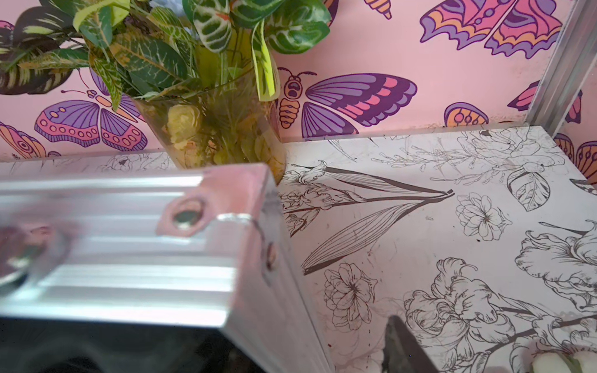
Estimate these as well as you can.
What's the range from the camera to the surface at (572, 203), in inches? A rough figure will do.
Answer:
12 in
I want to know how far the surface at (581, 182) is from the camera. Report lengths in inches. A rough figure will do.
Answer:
12 in
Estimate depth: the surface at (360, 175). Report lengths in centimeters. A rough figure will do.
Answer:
39 cm
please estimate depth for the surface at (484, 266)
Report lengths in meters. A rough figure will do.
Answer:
0.28 m
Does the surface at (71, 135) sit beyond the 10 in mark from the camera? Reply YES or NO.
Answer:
YES
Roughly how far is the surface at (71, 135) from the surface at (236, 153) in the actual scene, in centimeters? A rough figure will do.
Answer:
43 cm
